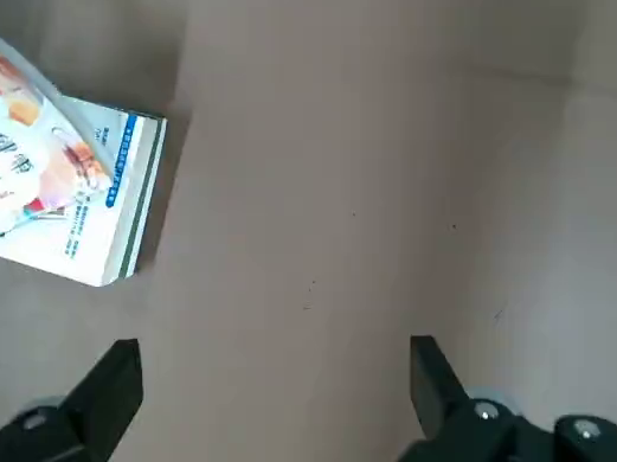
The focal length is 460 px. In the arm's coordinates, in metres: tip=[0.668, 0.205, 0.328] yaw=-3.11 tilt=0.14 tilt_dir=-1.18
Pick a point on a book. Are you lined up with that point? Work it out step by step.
Book: pixel (12, 153)
Spot straight below the gripper: (312, 236)
Offset right in the image ≈ -0.238 m
Offset up in the image ≈ 0.080 m
Image right, in the arm's axes = (cos(yaw), sin(yaw)) = (cos(-3.11), sin(-3.11)) = (-1.000, -0.032)
Image up, in the arm's axes = (-sin(yaw), cos(yaw)) = (0.032, -1.000)
Move = offset right · image right + offset up · image up = -0.238 · (-1.000, -0.032) + 0.080 · (0.032, -1.000) = (0.241, -0.072) m
New position = tip + move = (0.668, 0.205) + (0.241, -0.072) = (0.909, 0.133) m
Length of the move = √(0.241² + (-0.072)²) = 0.252 m
Lined up (within 0.02 m)? 0.252 ≥ 0.02, so no
